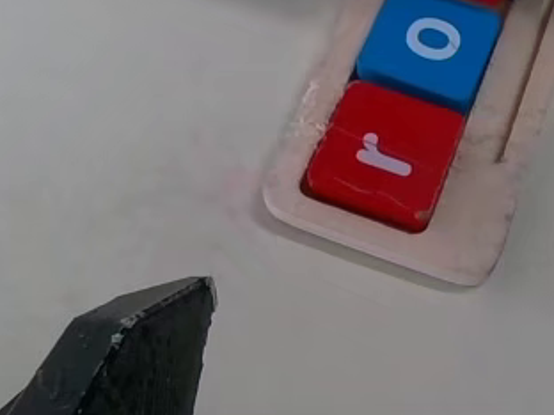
[request] Compute the depth of the tray @ <483, 204> in camera coordinates. Answer in a sentence.
[reply] It's about 16.4 centimetres away.
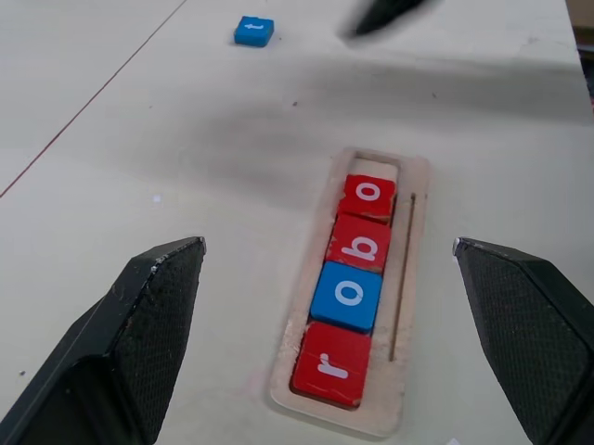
[request] Compute the depth of the wooden tray @ <409, 306> in camera coordinates. Answer in a sentence.
[reply] It's about 18.6 centimetres away.
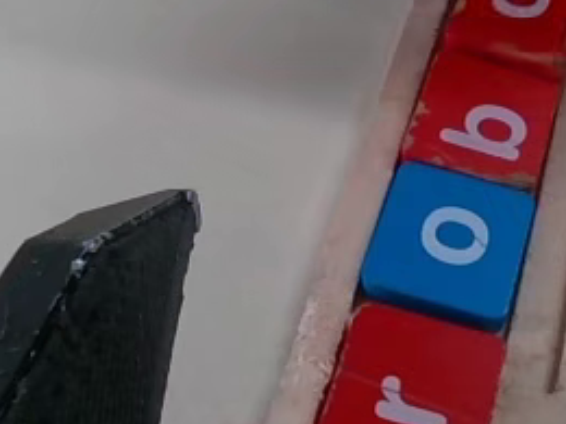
[request] Compute the depth of the spot at pixel <310, 398> in camera coordinates. Answer in a sentence.
[reply] It's about 16.9 centimetres away.
